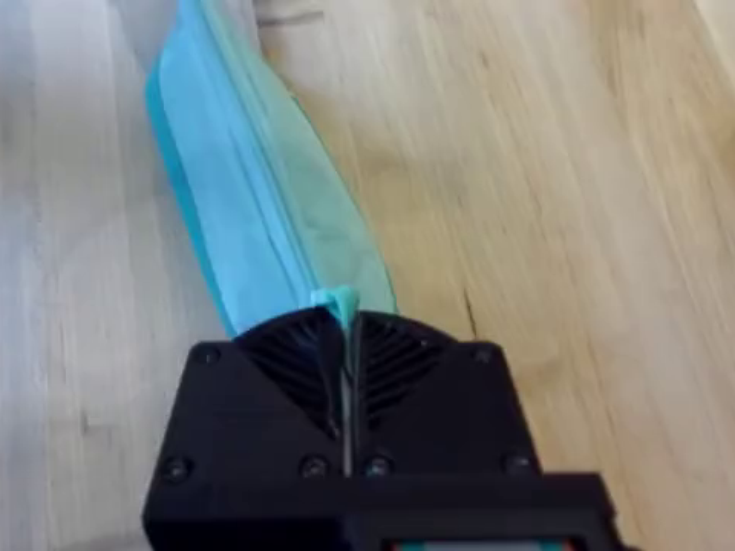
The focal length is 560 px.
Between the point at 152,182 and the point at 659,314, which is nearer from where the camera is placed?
the point at 152,182

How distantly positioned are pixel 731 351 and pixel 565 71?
0.204 metres

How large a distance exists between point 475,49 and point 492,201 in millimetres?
111

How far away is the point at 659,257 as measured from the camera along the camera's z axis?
35.1 cm

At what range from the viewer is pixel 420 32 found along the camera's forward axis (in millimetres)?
374

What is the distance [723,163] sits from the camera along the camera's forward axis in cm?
38.0

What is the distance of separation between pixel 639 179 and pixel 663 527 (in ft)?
0.672

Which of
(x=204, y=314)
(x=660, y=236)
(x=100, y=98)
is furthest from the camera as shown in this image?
(x=660, y=236)

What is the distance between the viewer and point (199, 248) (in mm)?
292

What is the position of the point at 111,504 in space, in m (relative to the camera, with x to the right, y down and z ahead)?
(-0.125, 0.112, 0.268)

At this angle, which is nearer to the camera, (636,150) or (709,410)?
(709,410)

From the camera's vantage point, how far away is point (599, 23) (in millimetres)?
400

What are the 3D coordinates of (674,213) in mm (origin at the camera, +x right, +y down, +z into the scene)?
(193, -39, 362)

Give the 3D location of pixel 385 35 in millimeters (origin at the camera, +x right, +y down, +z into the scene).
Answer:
(11, -159, 369)

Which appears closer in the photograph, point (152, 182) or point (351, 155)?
point (152, 182)

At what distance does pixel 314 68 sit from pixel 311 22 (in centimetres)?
3.6

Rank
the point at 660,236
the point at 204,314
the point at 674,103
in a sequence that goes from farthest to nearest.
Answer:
the point at 674,103, the point at 660,236, the point at 204,314

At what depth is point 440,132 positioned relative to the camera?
0.354 m

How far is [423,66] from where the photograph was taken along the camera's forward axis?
0.366m

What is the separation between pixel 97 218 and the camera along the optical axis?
1.005ft

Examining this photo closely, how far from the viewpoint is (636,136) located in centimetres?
37.5

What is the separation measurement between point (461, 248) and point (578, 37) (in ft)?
0.607

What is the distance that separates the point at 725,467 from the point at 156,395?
31.0cm
